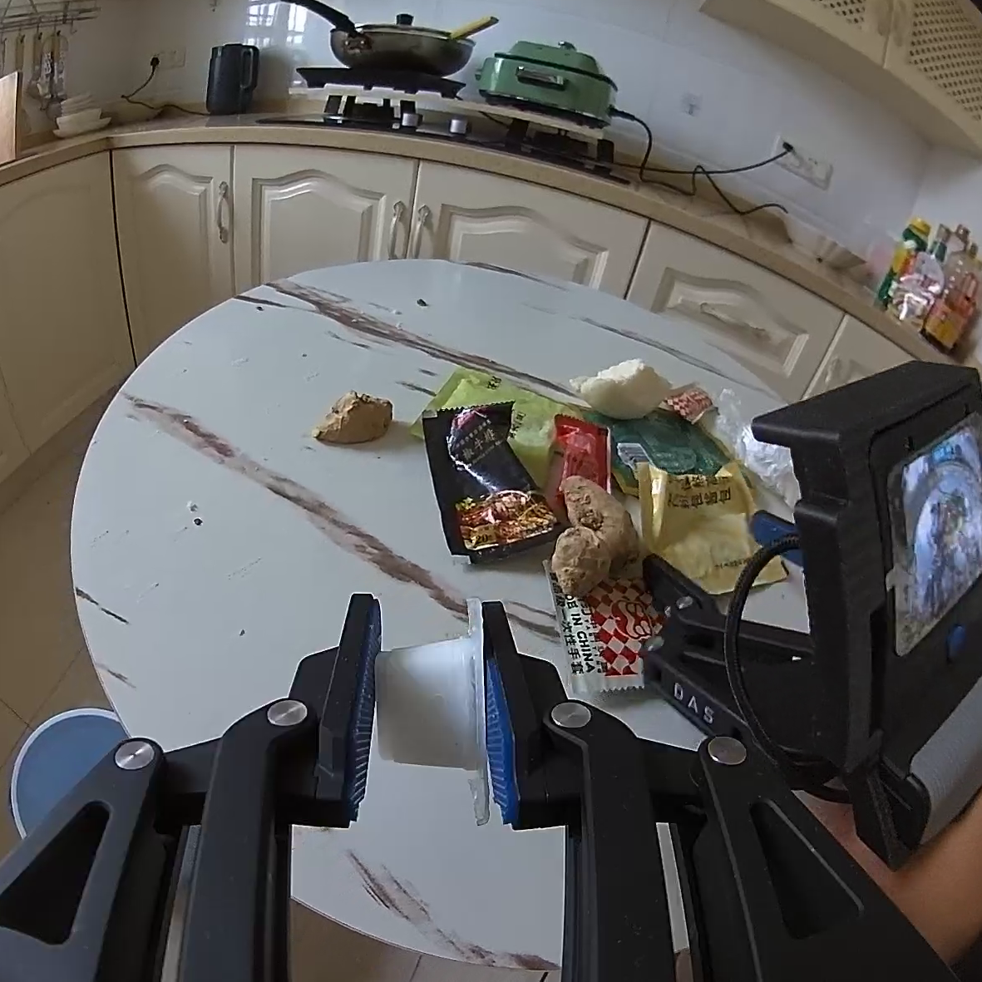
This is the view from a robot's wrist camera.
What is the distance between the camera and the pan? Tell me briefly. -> About 891 millimetres from the camera.
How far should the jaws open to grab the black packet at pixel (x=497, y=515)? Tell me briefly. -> 61 millimetres
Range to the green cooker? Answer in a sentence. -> It's about 808 millimetres away.
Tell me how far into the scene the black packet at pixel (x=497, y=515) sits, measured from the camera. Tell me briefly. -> Around 327 millimetres.
